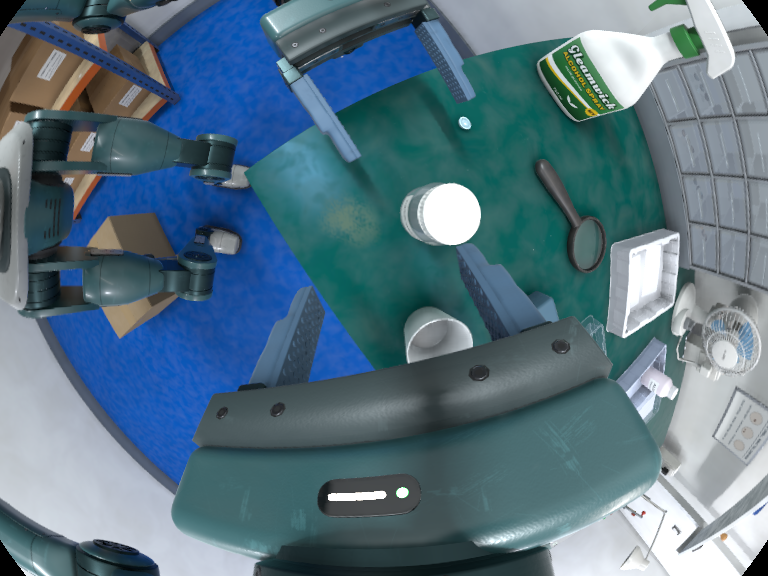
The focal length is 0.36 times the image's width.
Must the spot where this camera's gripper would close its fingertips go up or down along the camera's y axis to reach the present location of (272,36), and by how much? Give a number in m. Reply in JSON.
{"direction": "up", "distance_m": 0.161}

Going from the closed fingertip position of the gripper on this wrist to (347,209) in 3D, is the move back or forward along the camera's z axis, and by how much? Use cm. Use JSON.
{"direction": "forward", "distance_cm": 13.4}

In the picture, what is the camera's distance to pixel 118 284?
35.6cm

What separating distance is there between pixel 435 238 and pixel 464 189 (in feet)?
0.16

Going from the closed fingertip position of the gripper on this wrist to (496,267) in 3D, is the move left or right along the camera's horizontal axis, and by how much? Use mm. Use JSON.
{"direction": "right", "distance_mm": 47}

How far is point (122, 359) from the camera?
1.03 metres

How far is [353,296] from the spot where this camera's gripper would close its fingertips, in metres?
0.17

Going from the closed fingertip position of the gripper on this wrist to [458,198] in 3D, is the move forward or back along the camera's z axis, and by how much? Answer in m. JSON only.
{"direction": "forward", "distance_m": 0.059}

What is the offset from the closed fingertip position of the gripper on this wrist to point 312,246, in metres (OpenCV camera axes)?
(-0.080, -0.041, 0.141)

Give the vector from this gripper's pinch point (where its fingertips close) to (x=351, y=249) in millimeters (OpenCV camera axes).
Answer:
(-37, -38, 146)

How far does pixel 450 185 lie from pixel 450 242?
47 mm

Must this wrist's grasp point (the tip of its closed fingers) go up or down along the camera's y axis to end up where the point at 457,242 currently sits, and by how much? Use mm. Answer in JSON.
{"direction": "up", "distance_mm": 34}

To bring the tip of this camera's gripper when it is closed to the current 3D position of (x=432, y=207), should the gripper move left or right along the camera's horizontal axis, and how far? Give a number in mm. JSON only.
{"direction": "right", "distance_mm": 37}

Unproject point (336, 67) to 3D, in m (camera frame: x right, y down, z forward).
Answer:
(-0.187, -0.869, 0.838)

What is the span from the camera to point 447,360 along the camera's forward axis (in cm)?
6.3

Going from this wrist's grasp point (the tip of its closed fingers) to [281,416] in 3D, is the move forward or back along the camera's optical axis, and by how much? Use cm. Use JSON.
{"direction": "back", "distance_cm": 9.2}

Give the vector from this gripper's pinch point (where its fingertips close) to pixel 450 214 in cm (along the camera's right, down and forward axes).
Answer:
(5.2, -5.6, 6.2)

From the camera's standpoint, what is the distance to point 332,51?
0.15 meters

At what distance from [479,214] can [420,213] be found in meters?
0.05

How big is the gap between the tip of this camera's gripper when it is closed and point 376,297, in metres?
0.17
